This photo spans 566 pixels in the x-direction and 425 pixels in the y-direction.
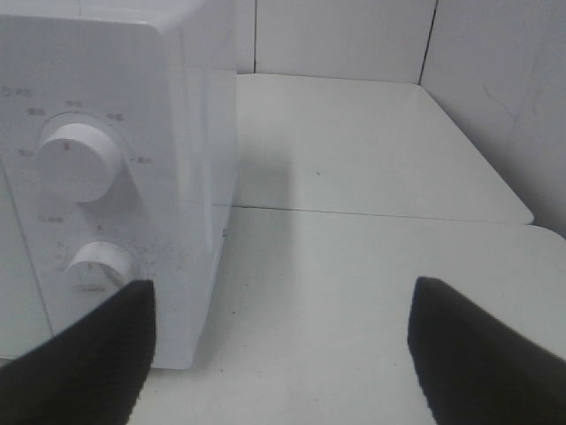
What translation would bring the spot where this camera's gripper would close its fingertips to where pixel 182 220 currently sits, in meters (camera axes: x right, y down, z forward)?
(-0.058, -0.017, 0.135)

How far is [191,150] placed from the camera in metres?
0.267

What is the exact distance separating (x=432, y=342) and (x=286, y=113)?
77.4 centimetres

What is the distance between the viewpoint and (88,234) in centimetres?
25.7

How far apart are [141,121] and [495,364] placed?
0.193 meters

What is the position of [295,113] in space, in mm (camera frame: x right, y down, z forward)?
(25, -159, 859)

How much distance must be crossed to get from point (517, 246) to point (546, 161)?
6.04 inches

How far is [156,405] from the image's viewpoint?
1.016 ft

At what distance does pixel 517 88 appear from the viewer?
671mm

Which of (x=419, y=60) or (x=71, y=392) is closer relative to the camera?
(x=71, y=392)

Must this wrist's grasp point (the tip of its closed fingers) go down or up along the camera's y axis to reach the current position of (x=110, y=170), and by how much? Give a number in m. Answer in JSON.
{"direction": "up", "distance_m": 0.044}

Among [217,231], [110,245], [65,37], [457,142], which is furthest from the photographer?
[457,142]

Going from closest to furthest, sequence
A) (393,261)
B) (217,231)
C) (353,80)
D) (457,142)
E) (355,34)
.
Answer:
(217,231) → (393,261) → (457,142) → (355,34) → (353,80)

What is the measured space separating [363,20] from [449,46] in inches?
7.52

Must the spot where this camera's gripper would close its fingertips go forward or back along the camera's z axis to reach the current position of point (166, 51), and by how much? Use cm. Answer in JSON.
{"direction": "forward", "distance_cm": 9.0}

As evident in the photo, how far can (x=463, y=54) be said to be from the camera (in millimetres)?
852

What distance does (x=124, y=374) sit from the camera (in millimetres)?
98

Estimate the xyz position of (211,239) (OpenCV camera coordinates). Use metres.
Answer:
(-0.058, 0.036, 0.362)

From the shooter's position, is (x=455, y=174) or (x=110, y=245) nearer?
(x=110, y=245)

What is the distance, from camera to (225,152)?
43.2 centimetres

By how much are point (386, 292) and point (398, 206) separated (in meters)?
0.172

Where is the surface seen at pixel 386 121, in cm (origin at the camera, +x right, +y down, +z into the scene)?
(20.1, -14.3, 85.5)

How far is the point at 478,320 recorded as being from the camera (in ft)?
0.305

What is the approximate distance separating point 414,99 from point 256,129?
416 mm

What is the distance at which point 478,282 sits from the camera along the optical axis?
453 mm

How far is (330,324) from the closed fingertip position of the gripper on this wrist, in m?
0.282
